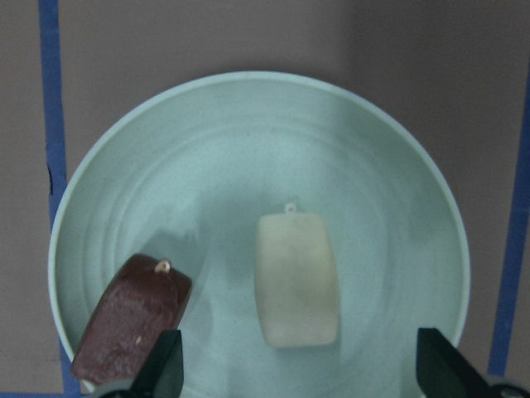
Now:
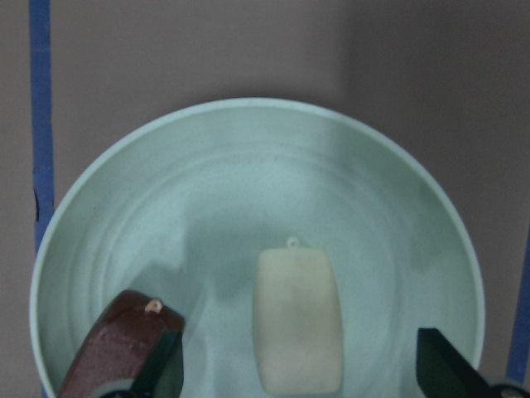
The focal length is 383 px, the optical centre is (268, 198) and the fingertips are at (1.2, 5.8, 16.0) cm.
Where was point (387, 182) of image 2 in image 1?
[378, 150]
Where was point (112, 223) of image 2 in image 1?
[121, 194]
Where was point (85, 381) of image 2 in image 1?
[102, 335]
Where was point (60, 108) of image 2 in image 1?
[70, 87]
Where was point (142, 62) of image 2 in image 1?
[145, 41]
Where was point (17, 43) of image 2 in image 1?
[28, 26]
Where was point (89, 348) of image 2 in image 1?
[104, 304]
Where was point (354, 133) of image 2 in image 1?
[346, 104]
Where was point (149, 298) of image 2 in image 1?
[158, 260]
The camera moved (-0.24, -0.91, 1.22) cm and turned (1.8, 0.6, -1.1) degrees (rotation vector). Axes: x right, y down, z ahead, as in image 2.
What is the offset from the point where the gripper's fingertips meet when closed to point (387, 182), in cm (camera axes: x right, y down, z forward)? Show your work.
Same point in image 1: (378, 150)
Lens distortion: small
Corrected for the turn = (378, 150) rotated by (-1.8, -0.6, 1.1) degrees = (374, 164)
Parallax in y = 164 - 182 = -18 px
Pixels from centre = 164 - 198 = -34 px
Depth = (focal length * move down - pixels from centre * move ahead) / parallax = (383 * (-0.91) - (-34) * 1.22) / (-18) = (-348.53 - (-41.48)) / (-18) = -307.05 / (-18) = 17.1 cm
Right of the camera = (x - centre x) * depth / focal length = (387 - 268) * 17.1 / 383 = 5.3 cm
Down from the camera = (y - centre y) * depth / focal length = (182 - 198) * 17.1 / 383 = -0.7 cm
From the fingertips = (right, down, depth) - fingertips = (5.3, -0.7, 17.1) - (1.2, 5.8, 16.0) = (4.1, -6.5, 1.1) cm
Between the fingers? no
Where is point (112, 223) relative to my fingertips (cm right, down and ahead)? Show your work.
Same point in image 1: (121, 194)
Lens distortion: small
Corrected for the turn = (121, 194) rotated by (-1.8, -0.6, 1.1) degrees = (116, 203)
Parallax in y = 203 - 223 = -20 px
Pixels from centre = 203 - 198 = 5 px
Depth = (focal length * move down - pixels from centre * move ahead) / parallax = (383 * (-0.91) - 5 * 1.22) / (-20) = (-348.53 - 6.1) / (-20) = -354.63 / (-20) = 17.7 cm
Right of the camera = (x - centre x) * depth / focal length = (112 - 268) * 17.7 / 383 = -7.2 cm
Down from the camera = (y - centre y) * depth / focal length = (223 - 198) * 17.7 / 383 = 1.2 cm
From the fingertips = (right, down, depth) - fingertips = (-7.2, 1.2, 17.7) - (1.2, 5.8, 16.0) = (-8.4, -4.6, 1.7) cm
Between the fingers? no
